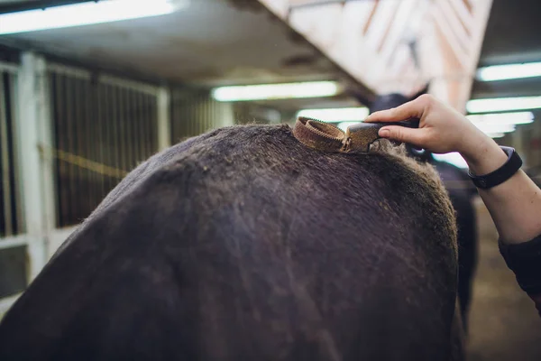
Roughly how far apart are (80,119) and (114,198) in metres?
4.77

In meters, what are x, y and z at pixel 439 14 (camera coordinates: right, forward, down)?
(3.23, 7.24, -3.16)

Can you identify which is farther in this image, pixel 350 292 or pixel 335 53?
pixel 335 53

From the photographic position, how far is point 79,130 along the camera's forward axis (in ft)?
16.9

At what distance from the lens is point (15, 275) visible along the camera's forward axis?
446 cm

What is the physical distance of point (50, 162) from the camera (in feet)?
15.4

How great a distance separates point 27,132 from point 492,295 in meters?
7.18

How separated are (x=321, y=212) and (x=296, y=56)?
14.8 ft

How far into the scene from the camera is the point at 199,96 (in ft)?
24.8

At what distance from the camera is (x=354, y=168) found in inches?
38.2

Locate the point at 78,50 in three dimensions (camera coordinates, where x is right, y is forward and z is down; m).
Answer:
(-2.35, 4.64, -1.60)

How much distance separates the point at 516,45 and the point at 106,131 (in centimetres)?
594

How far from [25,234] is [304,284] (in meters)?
4.81

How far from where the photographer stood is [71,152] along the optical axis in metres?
5.04

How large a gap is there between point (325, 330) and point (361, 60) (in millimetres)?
5738

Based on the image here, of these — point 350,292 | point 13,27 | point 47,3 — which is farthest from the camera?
point 13,27

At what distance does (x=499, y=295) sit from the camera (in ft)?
20.4

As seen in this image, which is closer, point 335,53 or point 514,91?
point 335,53

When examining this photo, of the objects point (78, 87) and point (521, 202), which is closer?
point (521, 202)

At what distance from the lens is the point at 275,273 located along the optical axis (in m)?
0.74

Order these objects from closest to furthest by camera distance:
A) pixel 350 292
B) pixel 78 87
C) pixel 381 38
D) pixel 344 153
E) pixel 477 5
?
pixel 350 292, pixel 344 153, pixel 477 5, pixel 78 87, pixel 381 38

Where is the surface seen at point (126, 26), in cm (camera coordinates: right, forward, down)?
(-145, 382, -155)

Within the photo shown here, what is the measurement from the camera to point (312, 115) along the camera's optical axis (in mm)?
11273
